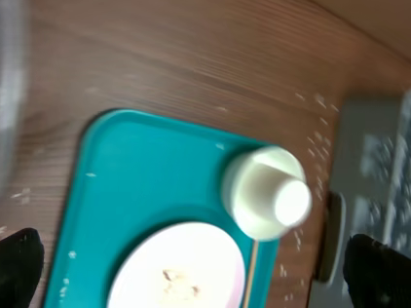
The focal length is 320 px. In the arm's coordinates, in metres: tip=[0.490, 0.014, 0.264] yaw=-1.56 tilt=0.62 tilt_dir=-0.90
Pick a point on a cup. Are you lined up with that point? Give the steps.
Cup: pixel (272, 196)
Where the gripper would land, going straight down: (67, 142)
Error right in the picture: about 0.209 m
Error up in the picture: about -0.063 m
Picture right, in the arm's axes = (cos(yaw), sin(yaw)) = (cos(-1.56), sin(-1.56)) = (0.011, -1.000)
Picture up, in the arm's axes = (-sin(yaw), cos(yaw)) = (1.000, 0.011)
Move = error right * picture right + error up * picture up = 0.209 * (0.011, -1.000) + (-0.063) * (1.000, 0.011) = (-0.061, -0.210) m
New position = tip + move = (0.490, 0.014) + (-0.061, -0.210) = (0.429, -0.196) m
Length of the move = sqrt((-0.061)^2 + (-0.210)^2) = 0.219 m
Lined up (within 0.02 m)? 0.219 >= 0.02, so no
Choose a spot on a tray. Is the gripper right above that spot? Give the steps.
Tray: pixel (126, 171)
Where the gripper would land, going straight down: (67, 142)
Error right in the picture: about 0.063 m
Error up in the picture: about -0.037 m
Picture right, in the arm's axes = (cos(yaw), sin(yaw)) = (cos(-1.56), sin(-1.56)) = (0.011, -1.000)
Picture up, in the arm's axes = (-sin(yaw), cos(yaw)) = (1.000, 0.011)
Move = error right * picture right + error up * picture up = 0.063 * (0.011, -1.000) + (-0.037) * (1.000, 0.011) = (-0.036, -0.063) m
New position = tip + move = (0.490, 0.014) + (-0.036, -0.063) = (0.454, -0.049) m
Length of the move = sqrt((-0.036)^2 + (-0.063)^2) = 0.073 m
Lined up (within 0.02 m)? 0.073 >= 0.02, so no
